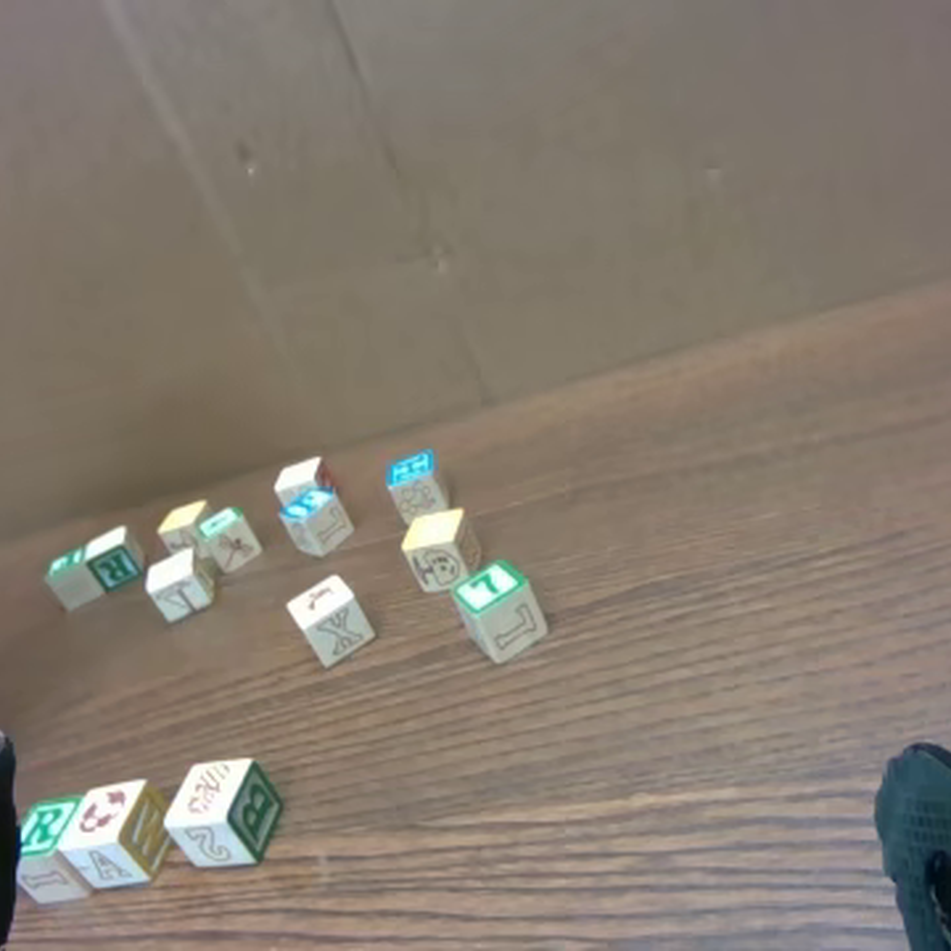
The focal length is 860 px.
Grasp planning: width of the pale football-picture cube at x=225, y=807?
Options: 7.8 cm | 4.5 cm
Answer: 4.5 cm
